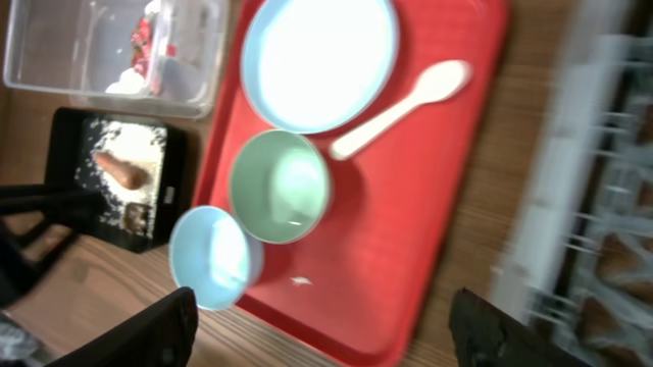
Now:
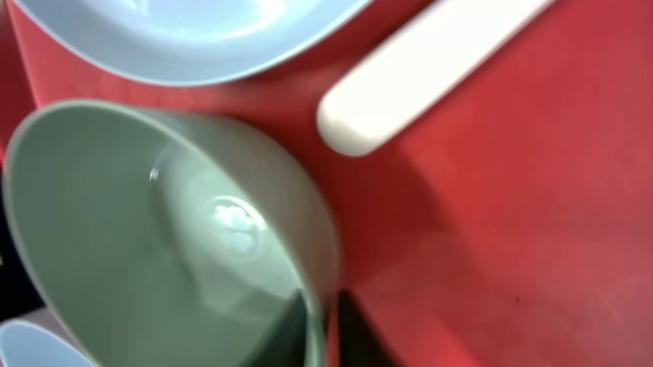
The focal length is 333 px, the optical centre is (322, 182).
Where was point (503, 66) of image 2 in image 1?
[380, 140]
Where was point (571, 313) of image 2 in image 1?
[397, 215]
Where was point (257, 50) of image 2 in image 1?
[317, 127]
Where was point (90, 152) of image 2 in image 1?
[259, 146]
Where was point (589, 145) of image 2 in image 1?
[399, 162]
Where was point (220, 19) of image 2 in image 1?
[308, 118]
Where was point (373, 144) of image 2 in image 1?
[344, 157]
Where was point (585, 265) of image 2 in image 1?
[400, 198]
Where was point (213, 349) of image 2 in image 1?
[274, 228]
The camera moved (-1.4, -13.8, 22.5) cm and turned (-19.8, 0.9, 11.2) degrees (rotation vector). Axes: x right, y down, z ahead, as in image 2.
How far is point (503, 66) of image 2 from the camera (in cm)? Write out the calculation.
In image 1: (380, 140)
Lens distortion: small
Without the rotation = (380, 140) rotated by (19.8, -0.9, -11.2) degrees = (359, 2)
Shift in x = 359 - 503 = -144 px
Pixels from centre = 359 - 322 = 37 px
Depth = (focal length * move right - pixels from centre * move ahead) / shift = (333 * (-1.4) - 37 * 22.5) / (-144) = (-466.2 - 832.5) / (-144) = -1298.7 / (-144) = 9.0 cm
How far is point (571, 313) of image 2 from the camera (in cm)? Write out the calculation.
In image 1: (397, 215)
Lens distortion: small
Without the rotation = (397, 215) rotated by (19.8, -0.9, -11.2) degrees = (388, 83)
Shift in y = 83 - 313 = -230 px
Pixels from centre = 83 - 182 = -99 px
Depth = (focal length * move down - pixels from centre * move ahead) / shift = (333 * (-13.8) - (-99) * 22.5) / (-230) = (-4595.4 - (-2227.5)) / (-230) = -2367.9 / (-230) = 10.3 cm
